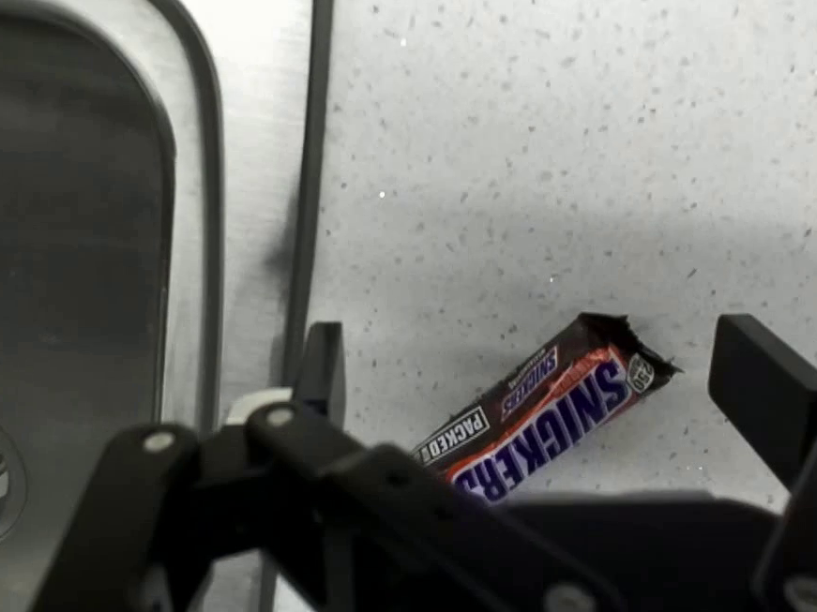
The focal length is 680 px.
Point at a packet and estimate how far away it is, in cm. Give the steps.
Position in the image: (543, 410)
Endpoints: (513, 371), (573, 446)
Size in the image = √((573 - 513)² + (446 - 371)²) = 96 px
True size ≈ 3.2 cm
Distance = focal length · true size / size in the image = 680 · 3.2 / 96 = 22.7 cm
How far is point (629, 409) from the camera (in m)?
0.25
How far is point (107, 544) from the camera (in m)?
0.09
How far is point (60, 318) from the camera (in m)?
0.38
